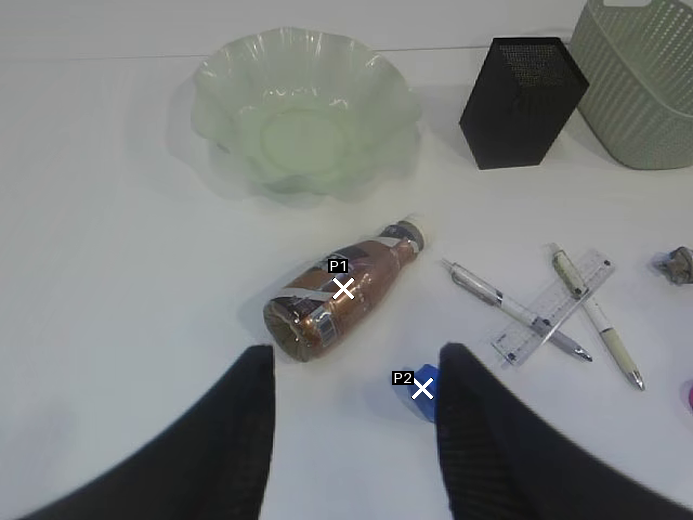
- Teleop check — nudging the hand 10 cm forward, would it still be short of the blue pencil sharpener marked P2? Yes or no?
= Yes
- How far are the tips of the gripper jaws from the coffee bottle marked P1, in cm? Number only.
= 27.5
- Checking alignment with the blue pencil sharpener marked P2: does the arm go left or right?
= right
